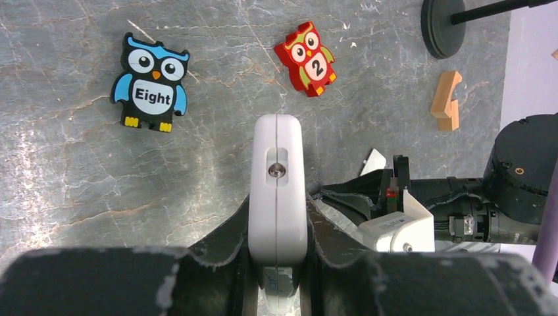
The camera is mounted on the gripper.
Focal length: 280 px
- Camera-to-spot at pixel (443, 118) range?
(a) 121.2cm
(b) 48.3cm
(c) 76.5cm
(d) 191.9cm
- (b) 48.3cm
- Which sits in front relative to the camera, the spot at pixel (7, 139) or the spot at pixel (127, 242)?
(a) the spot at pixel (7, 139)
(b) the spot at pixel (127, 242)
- (a) the spot at pixel (7, 139)
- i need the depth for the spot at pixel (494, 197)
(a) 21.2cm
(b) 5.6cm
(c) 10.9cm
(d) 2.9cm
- (a) 21.2cm
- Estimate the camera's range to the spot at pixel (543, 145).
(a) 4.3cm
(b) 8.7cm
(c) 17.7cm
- (c) 17.7cm
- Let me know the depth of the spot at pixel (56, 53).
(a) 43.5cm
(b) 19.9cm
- (b) 19.9cm
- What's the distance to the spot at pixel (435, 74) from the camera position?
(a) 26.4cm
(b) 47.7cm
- (b) 47.7cm
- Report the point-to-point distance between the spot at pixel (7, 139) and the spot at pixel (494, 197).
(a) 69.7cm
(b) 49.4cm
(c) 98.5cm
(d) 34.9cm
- (d) 34.9cm
